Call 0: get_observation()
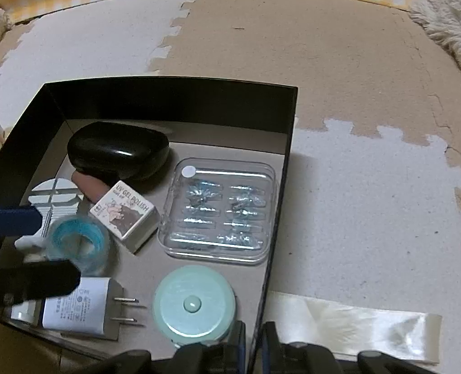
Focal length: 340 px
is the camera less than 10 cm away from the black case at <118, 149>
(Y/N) N
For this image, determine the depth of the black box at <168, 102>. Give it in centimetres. 24.1 cm
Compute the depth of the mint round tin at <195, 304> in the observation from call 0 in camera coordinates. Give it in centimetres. 18.7 cm
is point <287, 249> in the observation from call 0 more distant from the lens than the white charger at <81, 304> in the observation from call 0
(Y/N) Y
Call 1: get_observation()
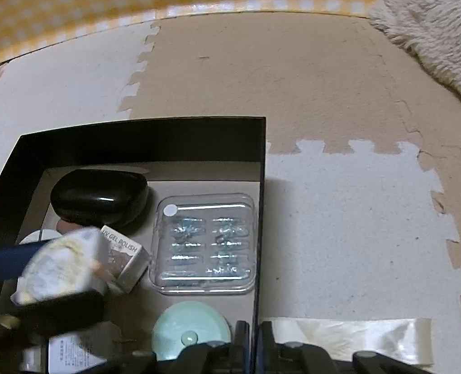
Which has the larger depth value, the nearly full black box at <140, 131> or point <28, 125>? point <28, 125>
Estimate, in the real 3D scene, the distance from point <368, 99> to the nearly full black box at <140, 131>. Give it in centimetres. 23.3 cm
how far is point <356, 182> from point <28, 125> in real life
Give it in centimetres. 37.6 cm
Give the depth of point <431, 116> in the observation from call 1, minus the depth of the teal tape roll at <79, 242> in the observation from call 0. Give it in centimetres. 9.4 cm
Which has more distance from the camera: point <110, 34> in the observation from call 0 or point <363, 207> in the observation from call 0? point <110, 34> in the observation from call 0
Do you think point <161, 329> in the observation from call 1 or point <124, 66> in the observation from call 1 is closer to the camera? point <161, 329> in the observation from call 1
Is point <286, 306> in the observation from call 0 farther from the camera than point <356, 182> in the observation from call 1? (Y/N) N
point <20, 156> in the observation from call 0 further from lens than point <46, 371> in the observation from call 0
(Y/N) Y
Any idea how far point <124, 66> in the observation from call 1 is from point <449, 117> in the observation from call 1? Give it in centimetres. 39.1 cm
